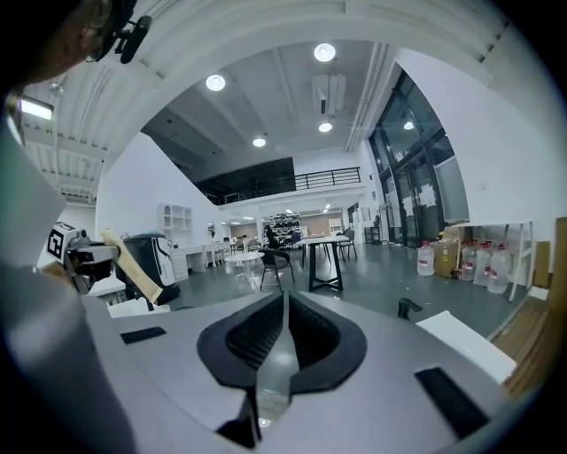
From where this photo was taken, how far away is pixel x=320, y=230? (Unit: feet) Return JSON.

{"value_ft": 33.9}

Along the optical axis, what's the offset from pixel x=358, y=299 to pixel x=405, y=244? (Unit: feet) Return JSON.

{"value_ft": 6.9}

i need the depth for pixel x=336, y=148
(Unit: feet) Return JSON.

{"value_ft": 20.6}

